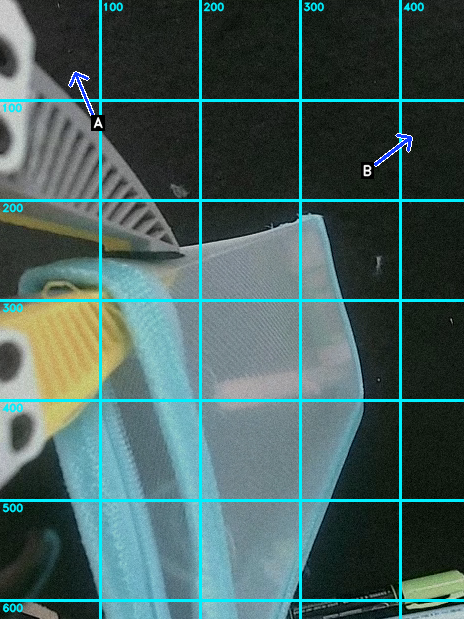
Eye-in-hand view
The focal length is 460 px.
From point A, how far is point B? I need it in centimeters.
22.1
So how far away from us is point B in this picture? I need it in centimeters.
29.5
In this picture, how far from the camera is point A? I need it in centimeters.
29.5
